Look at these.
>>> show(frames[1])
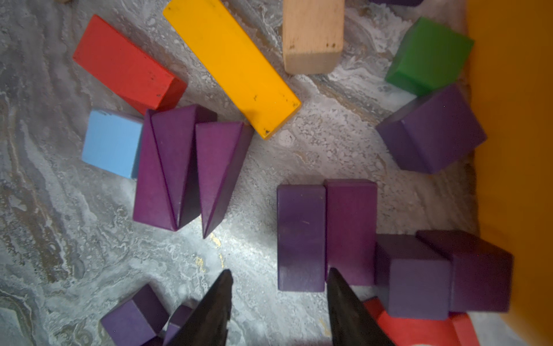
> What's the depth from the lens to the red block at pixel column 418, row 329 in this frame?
~11.3cm.
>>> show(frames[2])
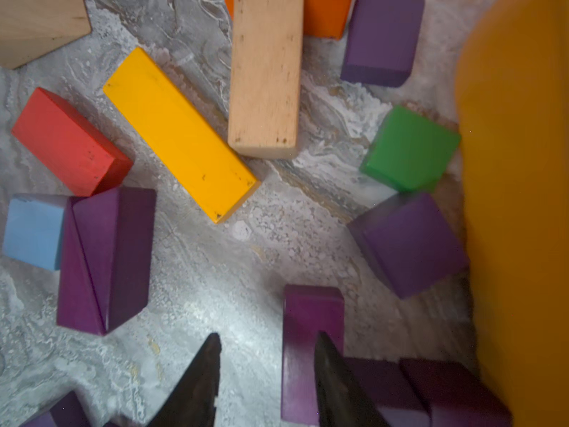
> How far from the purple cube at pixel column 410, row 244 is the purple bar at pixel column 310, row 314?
~5.2cm.
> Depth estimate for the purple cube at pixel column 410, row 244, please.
~9.8cm.
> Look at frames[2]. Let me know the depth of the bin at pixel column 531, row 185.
~7.7cm.
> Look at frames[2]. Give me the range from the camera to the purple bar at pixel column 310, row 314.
~11.6cm.
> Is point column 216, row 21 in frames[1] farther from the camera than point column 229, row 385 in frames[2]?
No.
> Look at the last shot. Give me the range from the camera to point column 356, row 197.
~12.7cm.
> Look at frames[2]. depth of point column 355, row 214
~12.7cm.
